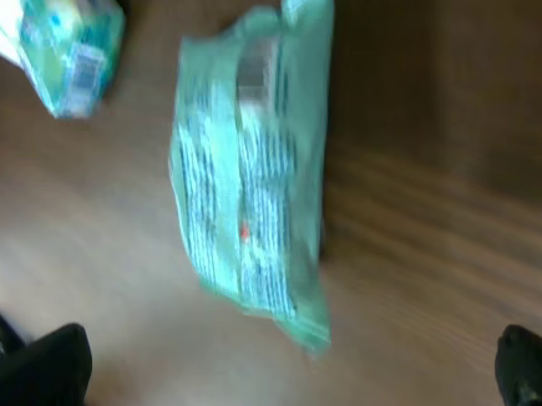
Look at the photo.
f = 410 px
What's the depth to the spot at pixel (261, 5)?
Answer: 16.4 cm
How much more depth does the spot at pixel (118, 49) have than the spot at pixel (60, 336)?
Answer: 14.8 cm
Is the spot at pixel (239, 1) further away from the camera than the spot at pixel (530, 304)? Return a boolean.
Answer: true
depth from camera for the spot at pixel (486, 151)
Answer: 12.2 cm
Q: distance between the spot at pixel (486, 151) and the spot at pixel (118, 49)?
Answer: 20.5 cm
